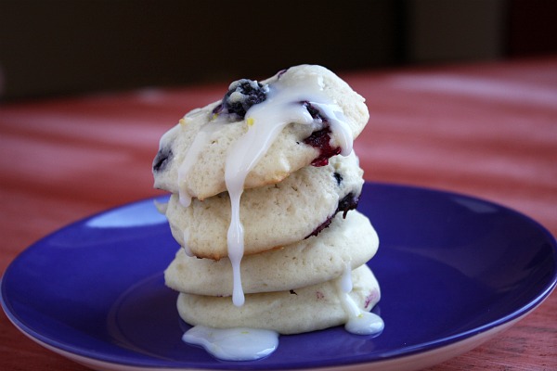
Would the stack of cookies at <270, 206> make it through a 5cm-wide passage? True or false? Answer: false
Work out how long the purple blueberry at <241, 98> is. Answer in centimeters. Tell me briefly. Answer: About 1.7cm, I think.
Check the length of the top cookie at <261, 132>. Answer in centimeters. Tell me briefly. Answer: It's 6.4cm long.
please estimate depth for the stack of cookies at <270, 206>
Answer in centimeters. Tell me briefly. Answer: 33.0cm or so.
